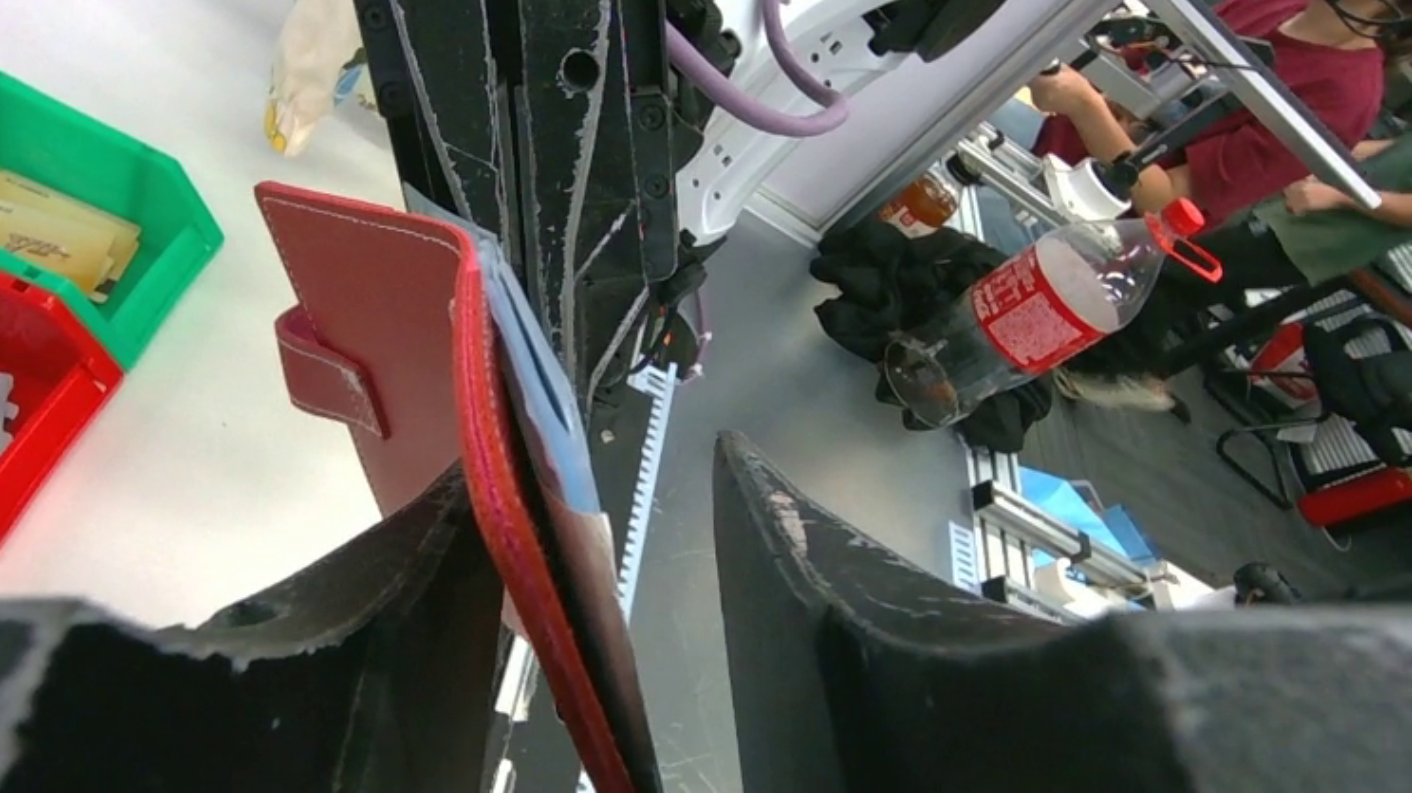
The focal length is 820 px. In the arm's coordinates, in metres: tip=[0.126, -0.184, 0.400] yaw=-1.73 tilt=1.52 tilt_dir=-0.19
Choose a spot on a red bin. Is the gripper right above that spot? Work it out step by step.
Red bin: at (50, 380)
Where the gripper would land: (264, 762)
Gap right in the image ≈ -0.162 m
Gap up in the image ≈ 0.180 m
Image right, in the arm's axes = (cos(yaw), sin(yaw)) = (cos(-1.73), sin(-1.73)) = (-0.159, -0.987)
Image up, in the arm's axes = (-sin(yaw), cos(yaw)) = (0.987, -0.159)
Move = gap right · image right + gap up · image up = -0.162 · (-0.159, -0.987) + 0.180 · (0.987, -0.159) = (0.203, 0.131) m
Goal = tip + move = (0.126, -0.184) + (0.203, 0.131) = (0.329, -0.053) m
Length of the move = √(0.203² + 0.131²) = 0.242 m
Lined up (within 0.02 m)? 0.242 ≥ 0.02, so no
